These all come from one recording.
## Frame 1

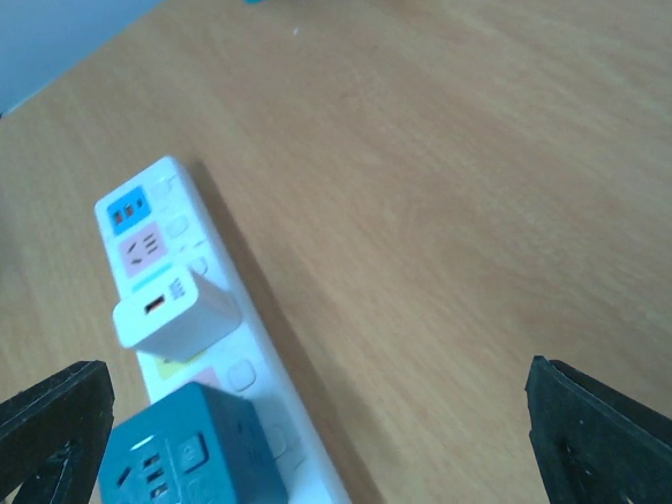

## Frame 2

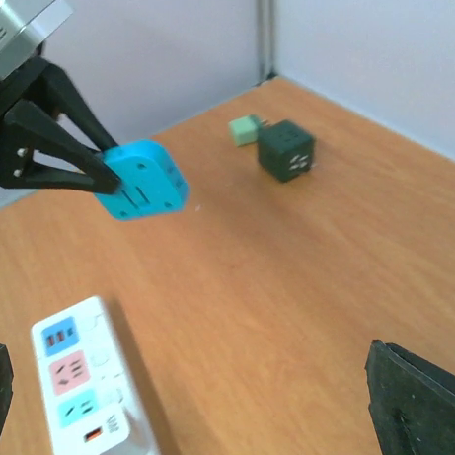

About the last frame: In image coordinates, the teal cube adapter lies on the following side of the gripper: left.
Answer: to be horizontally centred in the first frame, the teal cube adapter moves right.
